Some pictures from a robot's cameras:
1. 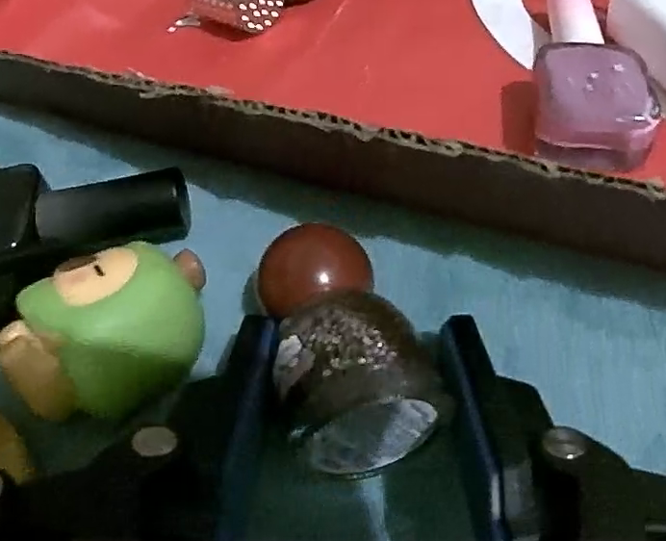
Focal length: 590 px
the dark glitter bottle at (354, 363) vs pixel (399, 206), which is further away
Pixel (399, 206).

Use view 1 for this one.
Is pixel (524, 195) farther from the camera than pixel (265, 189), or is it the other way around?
Pixel (265, 189).

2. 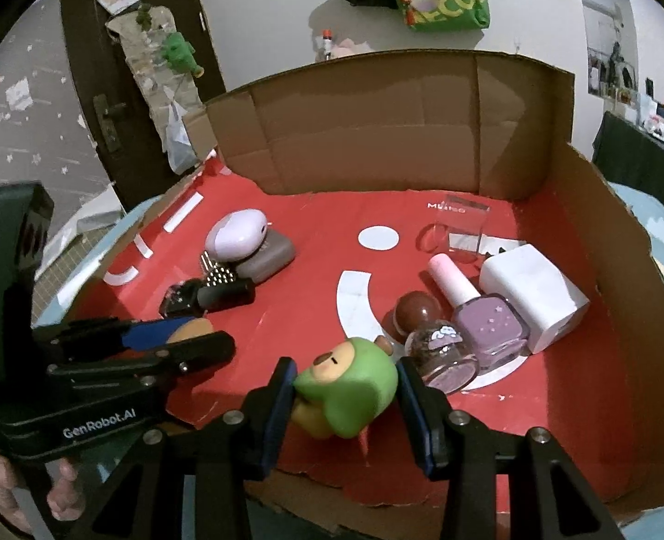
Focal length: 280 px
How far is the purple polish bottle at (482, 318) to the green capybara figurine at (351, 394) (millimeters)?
77 mm.

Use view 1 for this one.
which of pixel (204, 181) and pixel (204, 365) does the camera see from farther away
Pixel (204, 181).

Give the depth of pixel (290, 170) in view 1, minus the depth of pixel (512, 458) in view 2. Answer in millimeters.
102 mm.

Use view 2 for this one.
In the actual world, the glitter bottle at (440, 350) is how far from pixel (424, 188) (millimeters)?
191 mm.

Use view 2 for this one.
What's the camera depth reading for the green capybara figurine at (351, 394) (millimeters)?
94 mm.

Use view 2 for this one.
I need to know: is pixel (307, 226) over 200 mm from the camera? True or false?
True.

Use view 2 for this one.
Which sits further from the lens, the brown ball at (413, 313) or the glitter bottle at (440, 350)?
The brown ball.

